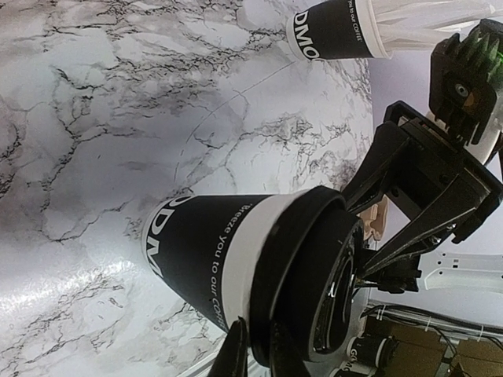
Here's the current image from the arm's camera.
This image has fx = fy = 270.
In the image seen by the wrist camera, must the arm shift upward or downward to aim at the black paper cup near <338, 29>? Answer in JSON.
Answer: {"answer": "up"}
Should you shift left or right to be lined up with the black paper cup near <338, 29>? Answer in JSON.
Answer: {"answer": "right"}
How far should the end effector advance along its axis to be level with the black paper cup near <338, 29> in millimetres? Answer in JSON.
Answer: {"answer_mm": 211}
